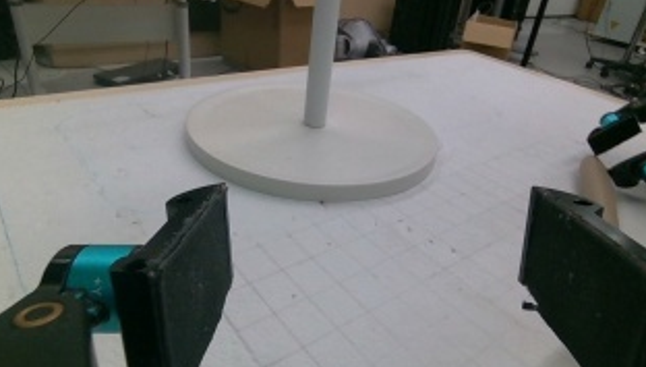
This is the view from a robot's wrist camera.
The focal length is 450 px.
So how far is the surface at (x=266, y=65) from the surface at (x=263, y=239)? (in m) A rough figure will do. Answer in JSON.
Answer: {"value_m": 2.24}
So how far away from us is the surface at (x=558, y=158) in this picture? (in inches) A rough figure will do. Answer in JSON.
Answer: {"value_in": 16}
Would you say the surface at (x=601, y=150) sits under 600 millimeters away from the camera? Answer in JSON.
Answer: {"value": true}
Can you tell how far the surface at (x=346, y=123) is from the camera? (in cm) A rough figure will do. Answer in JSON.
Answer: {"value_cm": 39}
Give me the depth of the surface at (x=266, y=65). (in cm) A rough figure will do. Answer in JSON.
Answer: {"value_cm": 239}
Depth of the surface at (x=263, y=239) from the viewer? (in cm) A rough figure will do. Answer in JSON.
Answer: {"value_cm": 26}
